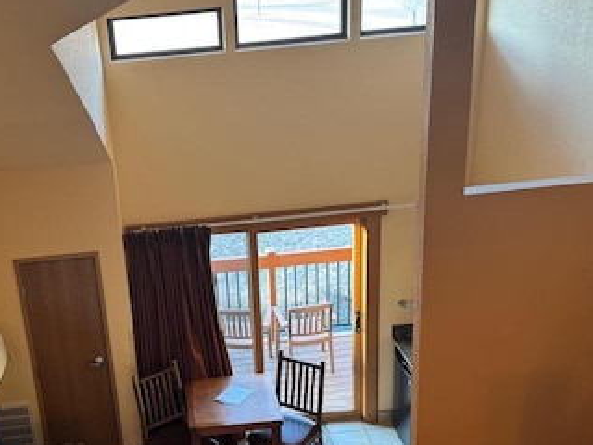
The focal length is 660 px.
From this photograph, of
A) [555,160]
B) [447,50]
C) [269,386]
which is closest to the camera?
[447,50]

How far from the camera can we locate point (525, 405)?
3.68 metres

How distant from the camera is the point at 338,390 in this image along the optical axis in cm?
631

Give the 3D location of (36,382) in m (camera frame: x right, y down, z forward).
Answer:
(-2.16, 1.33, 5.19)

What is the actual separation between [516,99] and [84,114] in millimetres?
2982

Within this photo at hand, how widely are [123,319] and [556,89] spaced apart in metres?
3.45

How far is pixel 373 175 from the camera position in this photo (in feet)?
18.4

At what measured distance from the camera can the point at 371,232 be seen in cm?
571

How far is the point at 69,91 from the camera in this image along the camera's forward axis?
9.71ft

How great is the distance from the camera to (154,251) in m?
5.27

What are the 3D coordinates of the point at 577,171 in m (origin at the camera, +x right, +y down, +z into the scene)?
(1.60, -0.28, 4.22)

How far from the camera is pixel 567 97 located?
4.31 metres

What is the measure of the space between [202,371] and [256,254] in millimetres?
1094

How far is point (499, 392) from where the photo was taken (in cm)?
363

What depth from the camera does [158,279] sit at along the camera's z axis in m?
5.31

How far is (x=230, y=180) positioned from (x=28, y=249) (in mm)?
1694

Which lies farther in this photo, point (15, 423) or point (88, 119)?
point (15, 423)

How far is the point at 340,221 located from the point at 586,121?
207cm

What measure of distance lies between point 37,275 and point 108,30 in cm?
195

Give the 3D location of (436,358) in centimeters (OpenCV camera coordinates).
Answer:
(70, 71, 351)

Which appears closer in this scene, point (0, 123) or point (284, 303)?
point (0, 123)

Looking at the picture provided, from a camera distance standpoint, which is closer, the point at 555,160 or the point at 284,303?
the point at 555,160

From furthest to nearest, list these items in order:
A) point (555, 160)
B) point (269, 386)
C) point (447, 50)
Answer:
point (269, 386), point (555, 160), point (447, 50)
